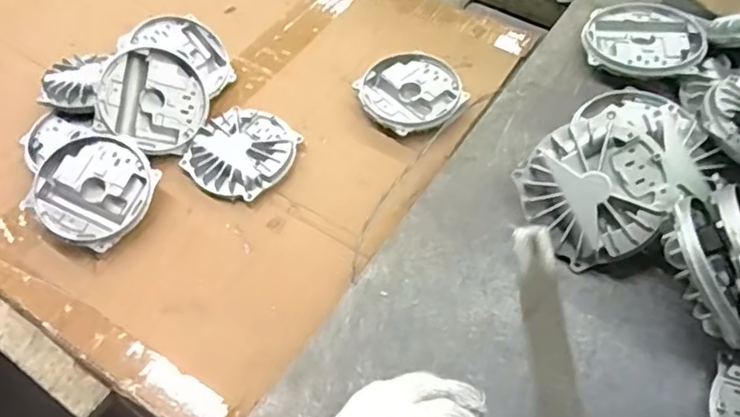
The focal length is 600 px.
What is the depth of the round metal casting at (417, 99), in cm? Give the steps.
Endpoints: (373, 122), (447, 63)
Physical span ≈ 10.3 cm
Span in the image = √((447 - 373)² + (122 - 63)²) = 95 px
Distance from the camera = focal length × physical span / span in the image = 600 × 10.3 / 95 = 65.1 cm
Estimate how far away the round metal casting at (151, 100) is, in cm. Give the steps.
Endpoints: (94, 104), (209, 104)
Physical span ≈ 12.1 cm
Span in the image = 209 - 94 = 115 px
Distance from the camera = focal length × physical span / span in the image = 600 × 12.1 / 115 = 63.1 cm
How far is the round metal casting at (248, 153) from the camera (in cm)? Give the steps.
Endpoints: (268, 113), (213, 195)
Physical span ≈ 10.2 cm
Span in the image = √((268 - 213)² + (195 - 113)²) = 99 px
Distance from the camera = focal length × physical span / span in the image = 600 × 10.2 / 99 = 61.8 cm
